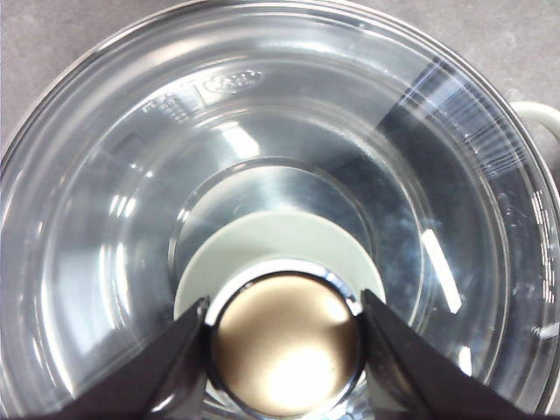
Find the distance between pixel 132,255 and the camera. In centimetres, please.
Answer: About 24.4 centimetres.
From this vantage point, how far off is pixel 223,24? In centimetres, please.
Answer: About 15.7 centimetres.
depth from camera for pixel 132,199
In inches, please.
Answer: About 8.9 inches.
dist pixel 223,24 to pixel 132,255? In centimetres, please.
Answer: About 15.0 centimetres.
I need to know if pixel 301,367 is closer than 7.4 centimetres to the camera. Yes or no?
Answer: No.
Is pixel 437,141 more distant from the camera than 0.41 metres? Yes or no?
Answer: No.
